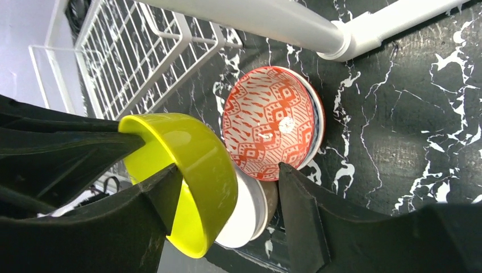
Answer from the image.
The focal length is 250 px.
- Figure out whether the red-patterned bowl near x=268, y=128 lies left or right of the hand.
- right
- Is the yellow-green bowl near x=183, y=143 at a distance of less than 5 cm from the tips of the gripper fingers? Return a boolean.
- true
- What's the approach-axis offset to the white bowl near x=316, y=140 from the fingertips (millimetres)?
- around 68 mm
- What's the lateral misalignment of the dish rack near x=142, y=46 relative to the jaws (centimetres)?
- left: 18.4 cm
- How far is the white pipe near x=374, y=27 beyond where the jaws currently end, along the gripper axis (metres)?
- around 0.131 m
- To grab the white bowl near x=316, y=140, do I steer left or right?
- right
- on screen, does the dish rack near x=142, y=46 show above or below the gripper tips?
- above
